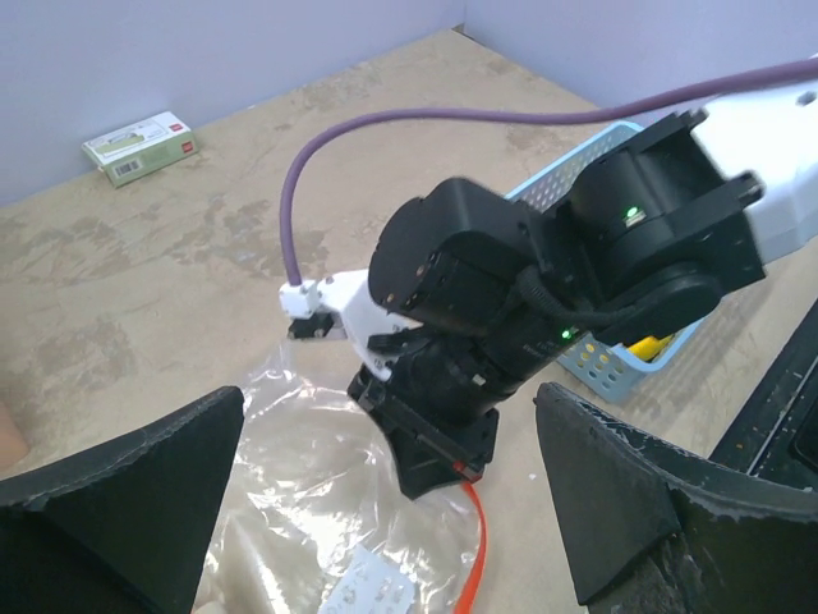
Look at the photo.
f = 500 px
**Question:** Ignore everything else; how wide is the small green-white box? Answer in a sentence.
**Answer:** For the small green-white box, the width is 63 millimetres.

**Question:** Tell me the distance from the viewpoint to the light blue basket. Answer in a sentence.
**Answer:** Relative to the camera, the light blue basket sits at a depth of 427 millimetres.

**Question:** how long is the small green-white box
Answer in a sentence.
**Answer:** The estimated length of the small green-white box is 114 millimetres.

